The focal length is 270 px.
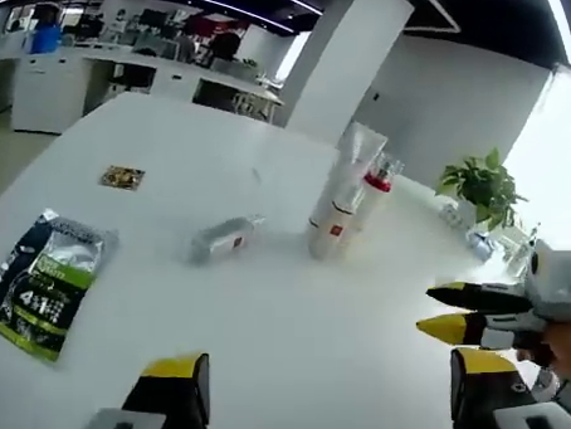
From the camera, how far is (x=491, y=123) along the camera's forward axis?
186.9 cm

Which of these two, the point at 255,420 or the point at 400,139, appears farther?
the point at 400,139

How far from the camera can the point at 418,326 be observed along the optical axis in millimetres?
215

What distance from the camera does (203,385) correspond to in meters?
0.086

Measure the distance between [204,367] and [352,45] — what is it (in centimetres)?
294.0

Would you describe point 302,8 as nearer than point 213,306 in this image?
No

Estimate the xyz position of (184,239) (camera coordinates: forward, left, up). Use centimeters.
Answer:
(29.7, 12.0, -2.8)

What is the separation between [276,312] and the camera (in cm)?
25.6

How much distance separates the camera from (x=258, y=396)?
0.559 feet

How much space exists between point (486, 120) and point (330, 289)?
2.650 metres

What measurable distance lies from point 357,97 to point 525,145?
182.6 cm

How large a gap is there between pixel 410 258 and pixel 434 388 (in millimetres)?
306

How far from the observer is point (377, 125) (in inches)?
122.88

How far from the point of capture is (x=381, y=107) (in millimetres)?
3096

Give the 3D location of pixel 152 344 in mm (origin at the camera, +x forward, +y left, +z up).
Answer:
(175, 110, -99)

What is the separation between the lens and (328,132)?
9.358 feet

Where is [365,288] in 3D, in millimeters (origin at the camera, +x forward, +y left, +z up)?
(346, -109, -103)

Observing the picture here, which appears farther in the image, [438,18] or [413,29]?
[413,29]

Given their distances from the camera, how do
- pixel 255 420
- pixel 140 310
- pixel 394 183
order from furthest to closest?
pixel 394 183 > pixel 140 310 > pixel 255 420

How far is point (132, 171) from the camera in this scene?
14.71 inches

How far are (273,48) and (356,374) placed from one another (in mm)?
6438

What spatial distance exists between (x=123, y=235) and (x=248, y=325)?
6.73 inches

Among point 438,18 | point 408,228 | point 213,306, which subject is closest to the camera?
point 213,306
